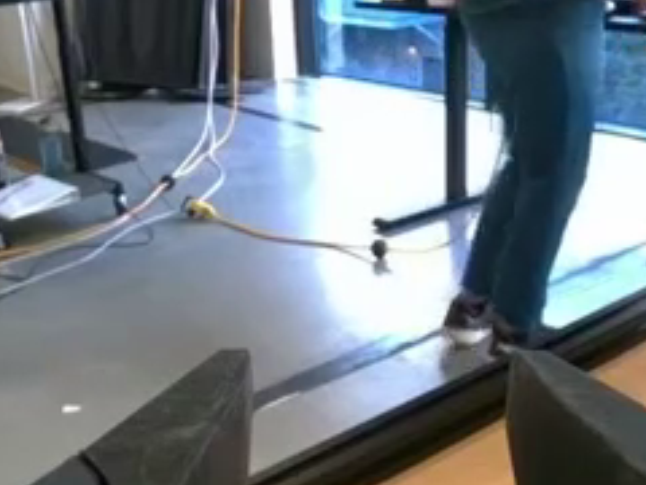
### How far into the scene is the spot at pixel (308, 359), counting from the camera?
2242 millimeters

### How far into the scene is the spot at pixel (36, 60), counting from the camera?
4614 millimeters

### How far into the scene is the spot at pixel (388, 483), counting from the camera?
381 millimeters

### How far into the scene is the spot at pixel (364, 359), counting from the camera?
2227 millimeters

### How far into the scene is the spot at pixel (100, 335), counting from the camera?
2414 millimeters

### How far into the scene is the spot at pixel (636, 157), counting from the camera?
3538 millimeters

